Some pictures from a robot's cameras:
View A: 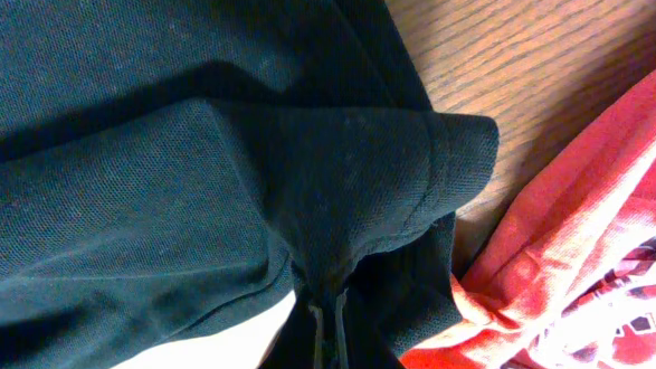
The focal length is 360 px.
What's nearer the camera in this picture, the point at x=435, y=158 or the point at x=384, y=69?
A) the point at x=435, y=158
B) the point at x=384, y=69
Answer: A
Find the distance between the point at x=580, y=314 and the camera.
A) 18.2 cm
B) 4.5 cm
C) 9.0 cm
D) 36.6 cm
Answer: A
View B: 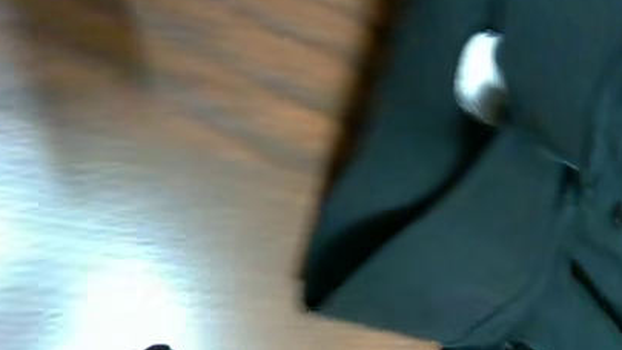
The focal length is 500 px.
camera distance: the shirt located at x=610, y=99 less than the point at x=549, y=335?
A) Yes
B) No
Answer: A
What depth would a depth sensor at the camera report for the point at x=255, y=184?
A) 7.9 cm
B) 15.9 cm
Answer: B
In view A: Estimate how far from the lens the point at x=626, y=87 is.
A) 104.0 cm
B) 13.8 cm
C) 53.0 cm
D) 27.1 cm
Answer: B
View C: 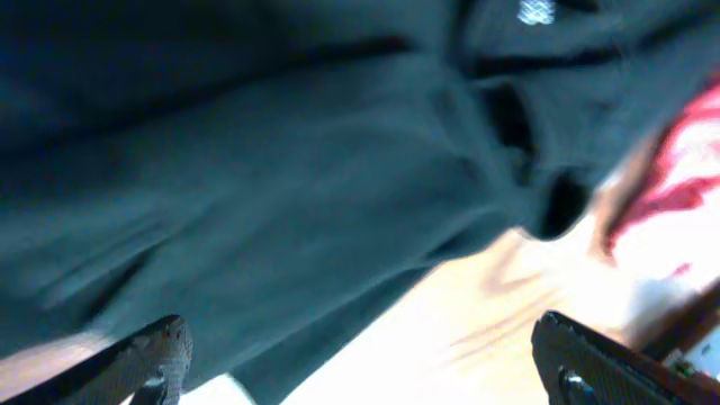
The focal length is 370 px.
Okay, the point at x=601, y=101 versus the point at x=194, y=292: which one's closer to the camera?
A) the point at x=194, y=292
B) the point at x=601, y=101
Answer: A
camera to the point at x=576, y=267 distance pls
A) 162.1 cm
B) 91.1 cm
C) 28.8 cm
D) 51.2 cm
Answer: C
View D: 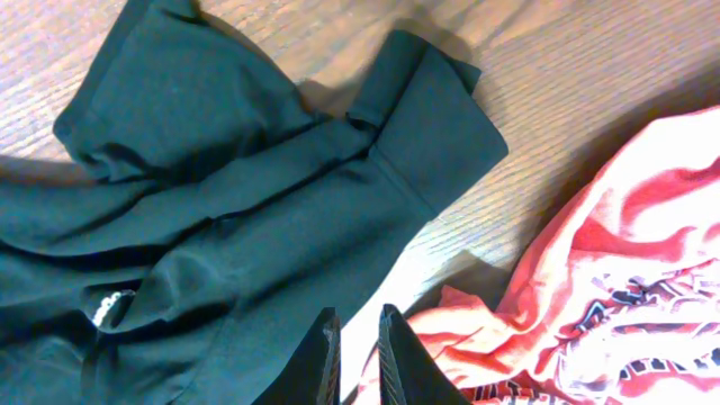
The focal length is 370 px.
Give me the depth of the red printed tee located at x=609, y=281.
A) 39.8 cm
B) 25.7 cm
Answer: B
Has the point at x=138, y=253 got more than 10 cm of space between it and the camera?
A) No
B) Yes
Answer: B
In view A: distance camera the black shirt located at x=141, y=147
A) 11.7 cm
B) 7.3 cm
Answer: A
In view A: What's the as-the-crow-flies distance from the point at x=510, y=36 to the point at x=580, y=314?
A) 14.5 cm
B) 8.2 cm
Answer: A
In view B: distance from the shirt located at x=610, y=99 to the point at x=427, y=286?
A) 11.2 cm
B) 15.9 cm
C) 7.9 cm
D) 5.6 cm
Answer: A
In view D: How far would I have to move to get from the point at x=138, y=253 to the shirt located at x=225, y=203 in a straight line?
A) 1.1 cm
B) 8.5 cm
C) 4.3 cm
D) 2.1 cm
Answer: B
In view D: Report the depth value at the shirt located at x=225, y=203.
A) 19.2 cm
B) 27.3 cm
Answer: B
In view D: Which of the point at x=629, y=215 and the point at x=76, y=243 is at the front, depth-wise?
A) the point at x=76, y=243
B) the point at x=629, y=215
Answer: B
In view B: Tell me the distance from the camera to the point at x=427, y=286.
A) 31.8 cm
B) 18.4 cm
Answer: B
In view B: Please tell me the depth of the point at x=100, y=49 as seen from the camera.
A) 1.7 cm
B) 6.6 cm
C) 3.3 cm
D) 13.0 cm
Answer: D
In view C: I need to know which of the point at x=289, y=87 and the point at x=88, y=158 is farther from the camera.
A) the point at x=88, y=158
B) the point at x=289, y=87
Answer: B
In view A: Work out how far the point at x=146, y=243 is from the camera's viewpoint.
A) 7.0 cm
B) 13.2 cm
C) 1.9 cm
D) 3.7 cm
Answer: B
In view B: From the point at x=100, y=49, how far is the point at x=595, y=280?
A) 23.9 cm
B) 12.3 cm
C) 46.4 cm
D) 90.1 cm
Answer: A
